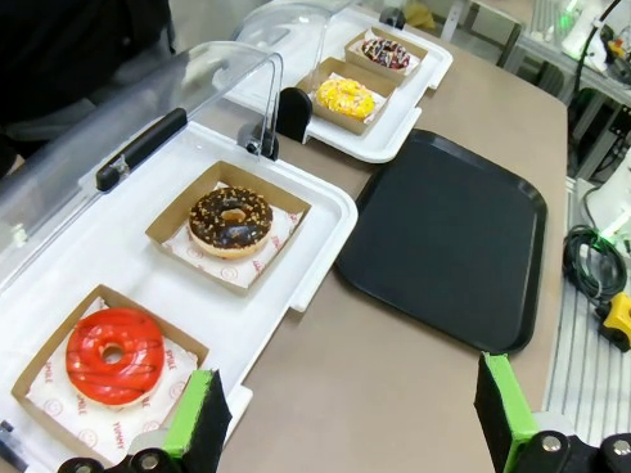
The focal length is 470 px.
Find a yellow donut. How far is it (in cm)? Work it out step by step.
Location: (343, 97)
Endpoints: (319, 88), (373, 105)
Size in pixels = sqrt((373 - 319)^2 + (105 - 88)^2) = 57 px
Real size: about 8.8 cm
Distance = focal length * real size / size in pixels = 470 * 8.8 / 57 = 72.6 cm
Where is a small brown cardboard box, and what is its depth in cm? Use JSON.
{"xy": [112, 297], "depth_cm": 41.7}
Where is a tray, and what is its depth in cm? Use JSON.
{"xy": [444, 246], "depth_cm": 59.0}
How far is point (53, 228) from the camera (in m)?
0.26
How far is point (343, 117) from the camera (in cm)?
67.6
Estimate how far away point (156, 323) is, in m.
0.41
